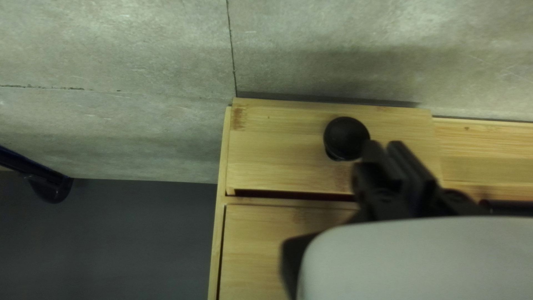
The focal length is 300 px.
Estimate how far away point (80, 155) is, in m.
0.402
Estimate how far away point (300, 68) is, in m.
0.203
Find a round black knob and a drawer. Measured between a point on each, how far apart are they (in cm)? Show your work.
Round black knob: pixel (346, 137), depth ≈ 20.2 cm
Drawer: pixel (277, 150), depth ≈ 21.9 cm
Difference across the image ≈ 4.7 cm
Depth difference = 21.9 − 20.2 = 1.7 cm
Straight-line distance = √(difference across the image² + depth difference²) = √(4.7² + 1.7²) = 5.0 cm
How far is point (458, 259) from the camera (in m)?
0.070
